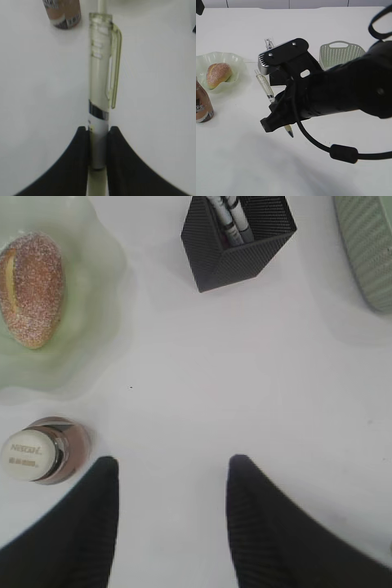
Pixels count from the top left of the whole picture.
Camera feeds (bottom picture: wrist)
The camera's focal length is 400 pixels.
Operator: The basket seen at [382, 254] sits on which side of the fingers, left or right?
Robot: Right.
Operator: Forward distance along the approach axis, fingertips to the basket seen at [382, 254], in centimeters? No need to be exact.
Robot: 33cm.
